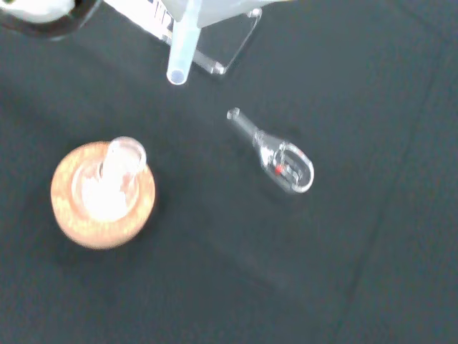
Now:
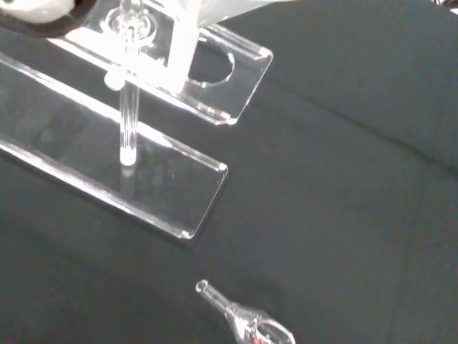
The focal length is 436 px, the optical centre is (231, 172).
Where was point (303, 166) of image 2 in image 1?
[332, 24]
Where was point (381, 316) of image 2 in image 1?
[389, 163]
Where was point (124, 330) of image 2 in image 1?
[160, 140]
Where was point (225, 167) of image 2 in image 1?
[257, 12]
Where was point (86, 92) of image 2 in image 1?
out of view
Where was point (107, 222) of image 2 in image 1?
[144, 45]
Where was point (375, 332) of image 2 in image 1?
[383, 175]
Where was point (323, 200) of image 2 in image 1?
[348, 58]
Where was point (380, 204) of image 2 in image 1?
[399, 70]
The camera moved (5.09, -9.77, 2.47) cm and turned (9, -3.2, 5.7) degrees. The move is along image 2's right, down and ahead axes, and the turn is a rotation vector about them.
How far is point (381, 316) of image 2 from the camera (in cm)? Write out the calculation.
Same point in image 1: (389, 163)
Lens distortion: small
With the camera's turn undone = (389, 163) rotated by (-9, 3.2, -5.7) degrees = (420, 215)
Parallax in y = 215 - 316 = -101 px
Pixels from centre = 215 - 172 = 43 px
Depth = (focal length × move down - pixels from centre × move ahead) / parallax = (436 × (-9.77) - 43 × 2.47) / (-101) = (-4259.72 - 106.21) / (-101) = -4365.93 / (-101) = 43.2 cm
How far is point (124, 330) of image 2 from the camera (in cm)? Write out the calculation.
Same point in image 1: (160, 140)
Lens distortion: small
With the camera's turn undone = (160, 140) rotated by (-9, 3.2, -5.7) degrees = (185, 214)
Parallax in y = 214 - 330 = -116 px
Pixels from centre = 214 - 172 = 42 px
Depth = (focal length × move down - pixels from centre × move ahead) / parallax = (436 × (-9.77) - 42 × 2.47) / (-116) = (-4259.72 - 103.74) / (-116) = -4363.46 / (-116) = 37.6 cm
